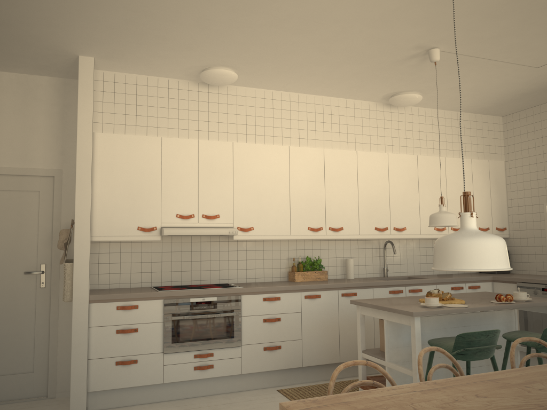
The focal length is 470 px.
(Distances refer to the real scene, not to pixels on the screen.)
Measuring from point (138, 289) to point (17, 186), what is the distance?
4.63 ft

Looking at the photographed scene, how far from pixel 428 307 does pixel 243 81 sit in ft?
8.82

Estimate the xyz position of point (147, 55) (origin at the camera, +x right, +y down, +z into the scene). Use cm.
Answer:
(-105, -122, 395)

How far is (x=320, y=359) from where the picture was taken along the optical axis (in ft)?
14.8

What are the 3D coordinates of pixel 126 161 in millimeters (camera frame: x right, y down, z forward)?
(-1317, -360, 4255)

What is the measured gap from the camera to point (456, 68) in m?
4.32

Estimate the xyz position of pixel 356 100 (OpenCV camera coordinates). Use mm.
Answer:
(910, -1119, 5223)

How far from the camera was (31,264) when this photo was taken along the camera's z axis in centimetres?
423

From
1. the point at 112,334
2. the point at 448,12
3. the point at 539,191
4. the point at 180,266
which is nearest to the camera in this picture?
the point at 448,12

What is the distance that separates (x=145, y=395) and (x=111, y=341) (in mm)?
554

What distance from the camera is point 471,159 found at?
226 inches

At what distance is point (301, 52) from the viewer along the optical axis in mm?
3916

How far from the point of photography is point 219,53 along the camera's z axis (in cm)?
393

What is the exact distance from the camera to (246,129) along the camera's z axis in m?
4.72

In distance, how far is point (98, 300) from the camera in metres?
3.86

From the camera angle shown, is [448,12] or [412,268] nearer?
[448,12]

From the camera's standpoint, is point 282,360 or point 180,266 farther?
point 180,266

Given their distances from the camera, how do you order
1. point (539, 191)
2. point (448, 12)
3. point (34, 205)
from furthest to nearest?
point (539, 191) → point (34, 205) → point (448, 12)

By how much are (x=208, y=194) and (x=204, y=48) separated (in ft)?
4.45

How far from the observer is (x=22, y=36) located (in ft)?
11.6

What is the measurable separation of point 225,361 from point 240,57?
264 centimetres

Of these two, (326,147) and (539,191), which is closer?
(326,147)

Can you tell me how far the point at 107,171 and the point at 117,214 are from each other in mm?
392
